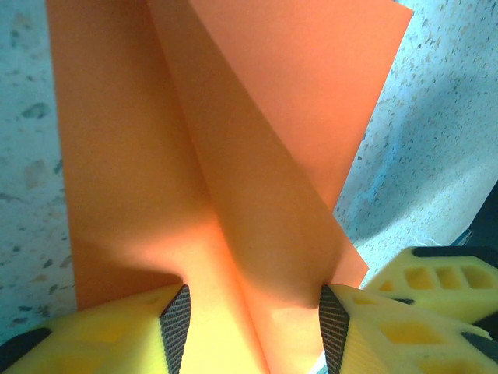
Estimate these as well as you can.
Please say distance from gripper finger tip until the paper at pixel (223, 216).
[1] 0.05 m
[2] 0.03 m
[2] 0.03 m
